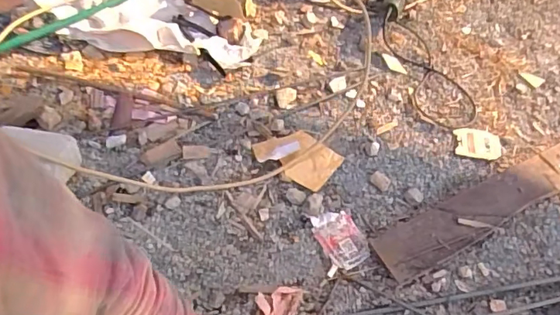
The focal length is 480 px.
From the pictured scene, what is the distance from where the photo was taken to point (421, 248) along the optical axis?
32.89 inches

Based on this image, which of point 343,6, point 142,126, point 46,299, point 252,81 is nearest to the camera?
point 46,299

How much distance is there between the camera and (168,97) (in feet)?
3.27

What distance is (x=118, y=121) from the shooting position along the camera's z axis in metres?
0.95

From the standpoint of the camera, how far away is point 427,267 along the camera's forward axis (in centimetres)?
82.0

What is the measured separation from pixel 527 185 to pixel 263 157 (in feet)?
1.70

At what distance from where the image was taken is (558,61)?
3.802 ft

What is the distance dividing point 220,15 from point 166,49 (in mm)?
148

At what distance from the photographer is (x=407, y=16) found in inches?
47.79

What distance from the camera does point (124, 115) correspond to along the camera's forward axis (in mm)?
955

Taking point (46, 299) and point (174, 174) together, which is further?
point (174, 174)

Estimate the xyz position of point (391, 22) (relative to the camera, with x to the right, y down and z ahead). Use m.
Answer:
(0.276, -0.333, 1.178)

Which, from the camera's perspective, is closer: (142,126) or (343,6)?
(142,126)

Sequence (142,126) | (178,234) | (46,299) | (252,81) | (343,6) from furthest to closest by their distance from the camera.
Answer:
1. (343,6)
2. (252,81)
3. (142,126)
4. (178,234)
5. (46,299)

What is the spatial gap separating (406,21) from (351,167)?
48.2 centimetres

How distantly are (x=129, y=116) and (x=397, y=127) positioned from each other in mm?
548

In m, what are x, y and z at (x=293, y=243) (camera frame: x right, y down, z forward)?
(0.023, 0.151, 0.842)

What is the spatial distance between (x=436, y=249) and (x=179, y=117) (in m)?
0.55

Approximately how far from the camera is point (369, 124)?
39.64 inches

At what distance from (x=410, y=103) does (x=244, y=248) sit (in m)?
0.49

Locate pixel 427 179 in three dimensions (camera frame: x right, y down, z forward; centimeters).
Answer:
(29.2, 4.4, 93.8)

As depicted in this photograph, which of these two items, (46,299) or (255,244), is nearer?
(46,299)

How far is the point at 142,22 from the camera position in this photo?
106.6cm
